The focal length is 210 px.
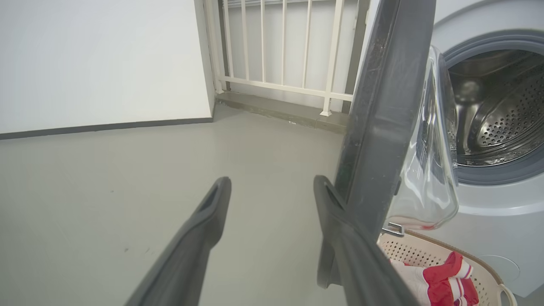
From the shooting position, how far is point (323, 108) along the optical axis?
4.910 feet

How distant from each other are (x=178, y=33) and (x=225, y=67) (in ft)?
1.689

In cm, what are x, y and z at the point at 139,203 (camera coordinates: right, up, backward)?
(-56.0, -23.2, -87.8)

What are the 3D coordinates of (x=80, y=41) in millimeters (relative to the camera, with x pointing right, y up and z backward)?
(-1225, 696, -1274)

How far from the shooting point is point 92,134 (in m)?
1.544

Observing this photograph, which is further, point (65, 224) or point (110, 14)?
point (110, 14)

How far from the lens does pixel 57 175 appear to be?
3.543 feet

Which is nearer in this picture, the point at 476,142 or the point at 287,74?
the point at 476,142

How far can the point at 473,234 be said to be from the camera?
51.6 centimetres

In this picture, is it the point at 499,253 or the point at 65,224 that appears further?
the point at 65,224

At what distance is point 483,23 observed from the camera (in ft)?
1.194

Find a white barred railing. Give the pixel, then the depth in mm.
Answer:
(284, 43), 1399 mm

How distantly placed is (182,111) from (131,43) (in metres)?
0.535

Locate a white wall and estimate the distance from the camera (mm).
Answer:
(97,59), 1343 mm

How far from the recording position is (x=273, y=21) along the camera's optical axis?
1.383m

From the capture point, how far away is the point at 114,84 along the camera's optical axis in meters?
1.437

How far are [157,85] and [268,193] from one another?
1.183 m

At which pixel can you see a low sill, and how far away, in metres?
(276,112), 1.583 metres

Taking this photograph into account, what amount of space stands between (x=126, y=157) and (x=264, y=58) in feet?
3.671

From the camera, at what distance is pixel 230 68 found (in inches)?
69.82
